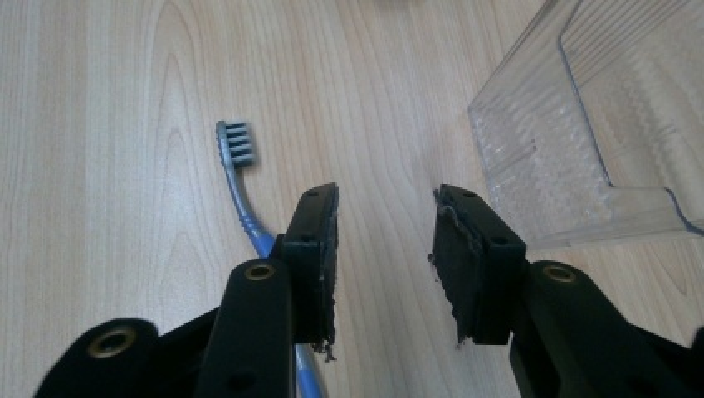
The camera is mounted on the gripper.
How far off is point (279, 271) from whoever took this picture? 7.2 centimeters
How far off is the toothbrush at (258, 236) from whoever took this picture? 18.5 centimeters
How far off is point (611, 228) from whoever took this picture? 13.4 centimeters
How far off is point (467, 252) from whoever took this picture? 8.2 centimeters
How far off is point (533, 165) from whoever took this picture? 17.3 centimeters
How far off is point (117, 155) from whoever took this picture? 19.6 centimeters
